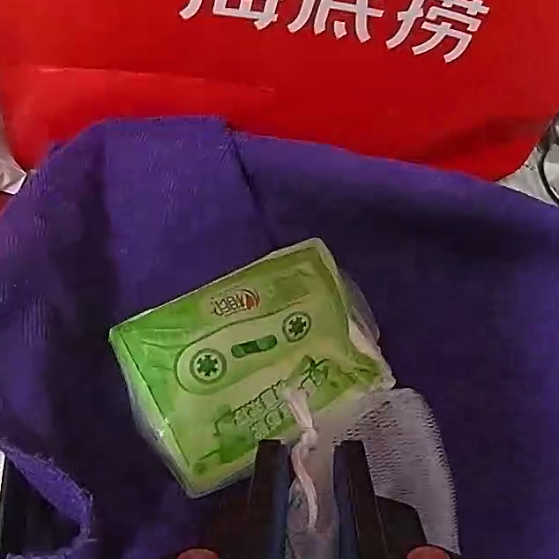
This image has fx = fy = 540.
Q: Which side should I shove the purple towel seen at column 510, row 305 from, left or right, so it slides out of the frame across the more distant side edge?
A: Right
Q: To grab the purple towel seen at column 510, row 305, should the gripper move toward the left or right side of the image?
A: Right
